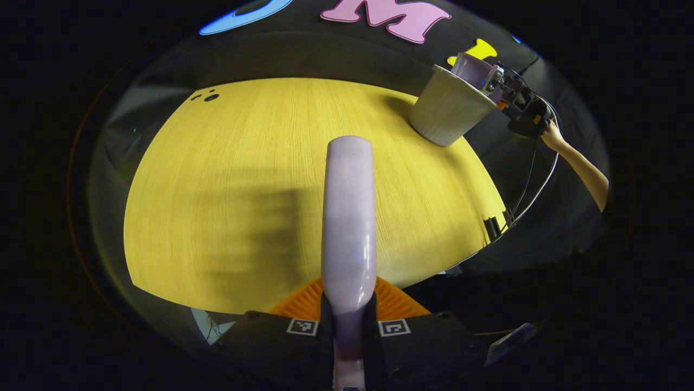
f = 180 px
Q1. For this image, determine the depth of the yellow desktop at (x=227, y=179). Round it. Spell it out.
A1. Twenty-six centimetres

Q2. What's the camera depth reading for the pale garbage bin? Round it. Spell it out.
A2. Thirty-four centimetres

